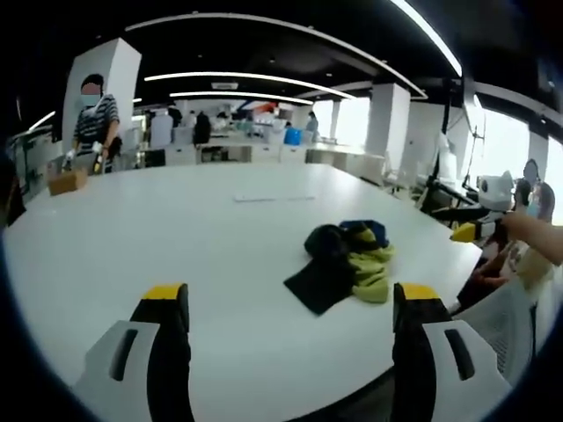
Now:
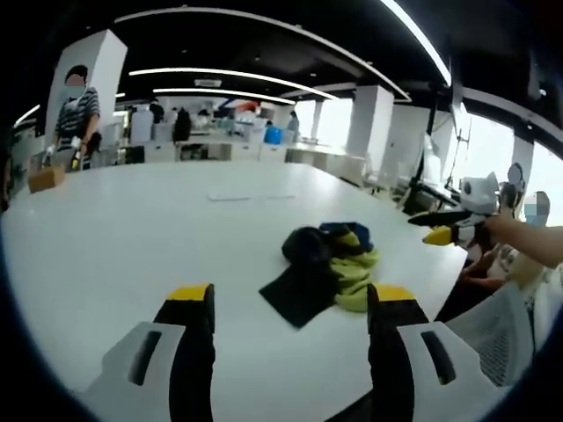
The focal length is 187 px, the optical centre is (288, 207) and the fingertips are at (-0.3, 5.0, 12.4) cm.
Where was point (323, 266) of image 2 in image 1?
[342, 260]
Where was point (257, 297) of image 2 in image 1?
[281, 288]
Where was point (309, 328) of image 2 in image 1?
[328, 316]
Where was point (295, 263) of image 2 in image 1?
[316, 257]
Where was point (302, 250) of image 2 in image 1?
[322, 246]
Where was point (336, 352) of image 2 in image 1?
[352, 337]
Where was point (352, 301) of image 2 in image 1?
[368, 292]
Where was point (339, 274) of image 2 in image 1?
[356, 268]
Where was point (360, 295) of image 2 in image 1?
[376, 287]
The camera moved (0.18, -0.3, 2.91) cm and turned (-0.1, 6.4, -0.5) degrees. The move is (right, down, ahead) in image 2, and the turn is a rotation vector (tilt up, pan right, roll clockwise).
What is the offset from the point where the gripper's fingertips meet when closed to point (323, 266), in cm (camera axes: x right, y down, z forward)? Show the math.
Same point in image 1: (342, 260)
Lens distortion: small
Corrected for the turn = (342, 260) rotated by (0.1, -6.4, 0.5) degrees = (320, 259)
Disparity in y = 259 - 266 = -7 px, too small to triangulate
Depth ≈ 28.4 cm
Right of the camera ≈ 5.6 cm
Down from the camera ≈ 9.3 cm
Offset = (right, down, depth) - fingertips = (5.6, 9.3, 28.4) - (-0.3, 5.0, 12.4) = (5.9, 4.3, 16.0) cm
Between the fingers? no
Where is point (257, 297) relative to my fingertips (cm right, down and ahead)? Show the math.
Same point in image 1: (281, 288)
Lens distortion: small
Corrected for the turn = (281, 288) rotated by (0.1, -6.4, 0.5) degrees = (259, 288)
Disparity in y = 288 - 297 = -9 px, too small to triangulate
Depth ≈ 25.6 cm
Right of the camera ≈ -4.8 cm
Down from the camera ≈ 13.6 cm
Offset = (right, down, depth) - fingertips = (-4.8, 13.6, 25.6) - (-0.3, 5.0, 12.4) = (-4.5, 8.6, 13.2) cm
Between the fingers? no
